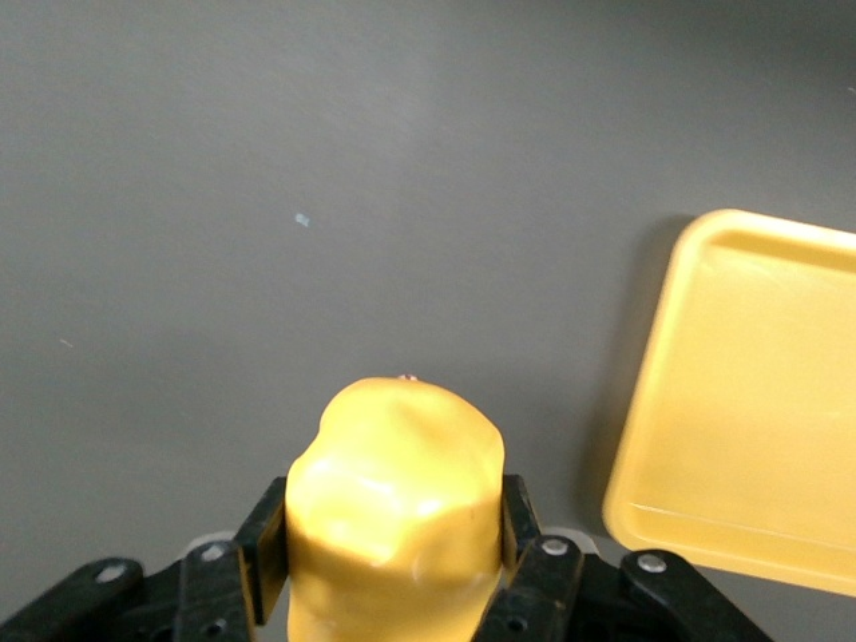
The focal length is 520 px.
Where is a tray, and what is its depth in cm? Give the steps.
Pixel: (736, 468)
Edges: (726, 568), (795, 222)
Size in pixels = √((795 − 726)² + (568 − 222)²) = 353 px
Real size ≈ 26.6 cm
Distance from the camera = focal length × real size ÷ size in pixels = 520 × 26.6 ÷ 353 = 39.2 cm
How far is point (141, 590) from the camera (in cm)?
10.5
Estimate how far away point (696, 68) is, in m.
0.366
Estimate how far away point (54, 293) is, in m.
0.410
